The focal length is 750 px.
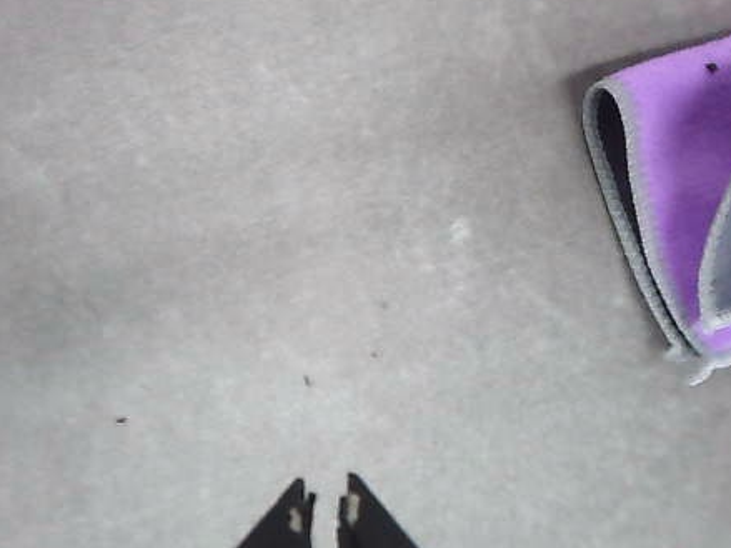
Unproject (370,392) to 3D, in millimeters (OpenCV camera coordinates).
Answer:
(2, 47, 298)

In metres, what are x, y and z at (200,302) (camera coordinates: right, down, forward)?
(-0.065, 0.011, 0.296)

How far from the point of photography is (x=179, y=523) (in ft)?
0.928

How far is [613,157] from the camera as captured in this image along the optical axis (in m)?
0.316

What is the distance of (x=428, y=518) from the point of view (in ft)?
0.963

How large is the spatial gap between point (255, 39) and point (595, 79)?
0.462ft

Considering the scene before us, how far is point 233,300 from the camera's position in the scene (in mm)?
297

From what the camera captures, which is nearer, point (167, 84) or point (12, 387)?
point (12, 387)

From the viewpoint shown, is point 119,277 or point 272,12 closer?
point 119,277

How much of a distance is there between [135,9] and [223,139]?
0.208ft

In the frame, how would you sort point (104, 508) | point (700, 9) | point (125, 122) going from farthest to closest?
point (700, 9) → point (125, 122) → point (104, 508)

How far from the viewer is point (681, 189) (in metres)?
0.305

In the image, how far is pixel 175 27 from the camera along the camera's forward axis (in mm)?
310

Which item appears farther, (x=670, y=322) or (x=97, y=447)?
(x=670, y=322)

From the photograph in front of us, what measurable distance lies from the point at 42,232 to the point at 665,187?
0.798 feet

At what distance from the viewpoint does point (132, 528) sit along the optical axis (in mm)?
281

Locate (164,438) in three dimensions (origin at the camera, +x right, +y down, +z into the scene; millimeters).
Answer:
(-78, 64, 287)

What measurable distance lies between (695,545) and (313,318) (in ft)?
0.578

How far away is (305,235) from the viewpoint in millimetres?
304

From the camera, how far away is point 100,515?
0.280m

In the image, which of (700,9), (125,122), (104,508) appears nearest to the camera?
(104,508)

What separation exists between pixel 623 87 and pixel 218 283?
0.172 metres

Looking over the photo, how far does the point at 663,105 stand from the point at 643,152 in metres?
0.019
